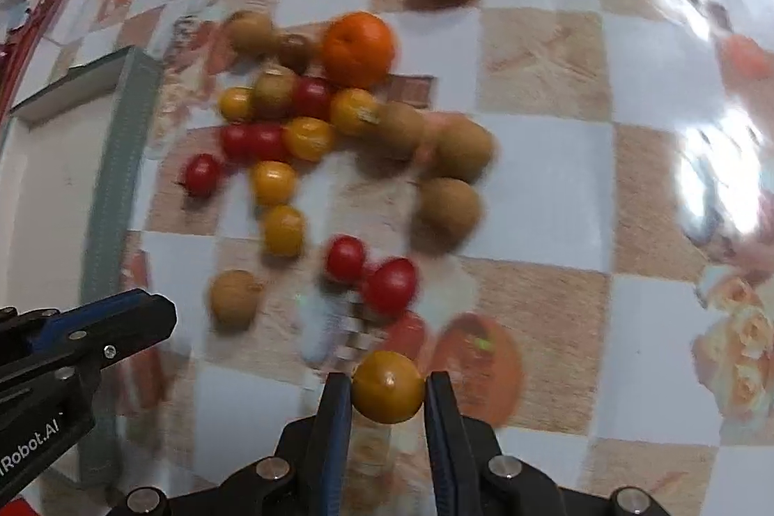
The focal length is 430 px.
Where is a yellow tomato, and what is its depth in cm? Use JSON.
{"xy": [387, 386], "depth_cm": 11.1}
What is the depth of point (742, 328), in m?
0.132
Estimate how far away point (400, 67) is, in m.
0.194
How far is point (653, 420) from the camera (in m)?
0.141
